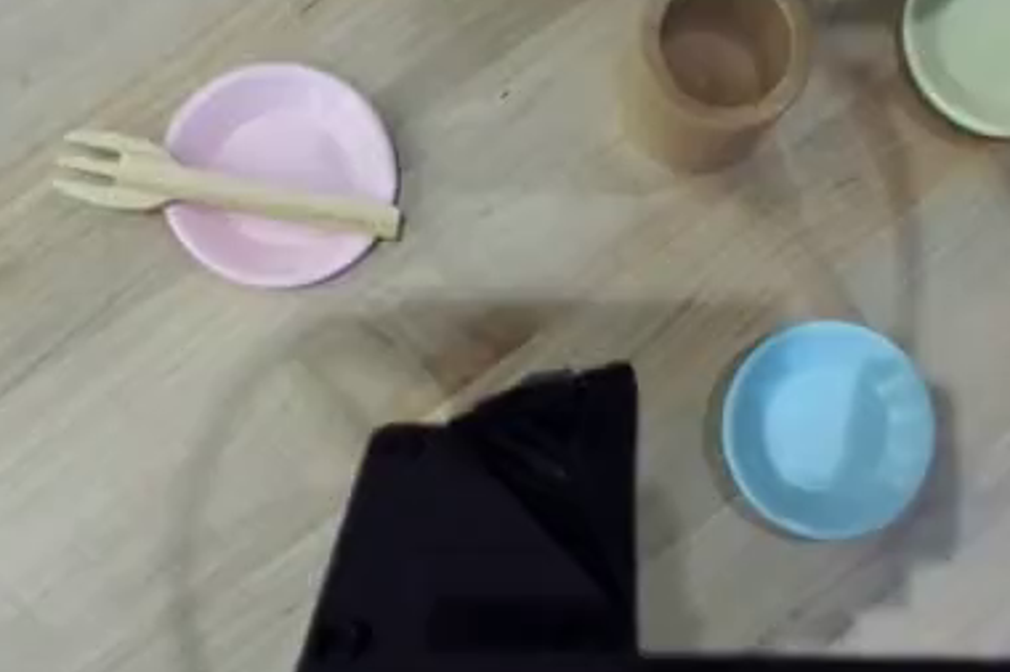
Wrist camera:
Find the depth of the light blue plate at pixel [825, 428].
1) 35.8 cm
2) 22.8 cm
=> 1) 35.8 cm
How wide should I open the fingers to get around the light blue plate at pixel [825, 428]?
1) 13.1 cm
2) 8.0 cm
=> 2) 8.0 cm
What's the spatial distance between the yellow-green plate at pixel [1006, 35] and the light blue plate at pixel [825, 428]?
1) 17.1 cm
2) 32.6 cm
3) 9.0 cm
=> 1) 17.1 cm
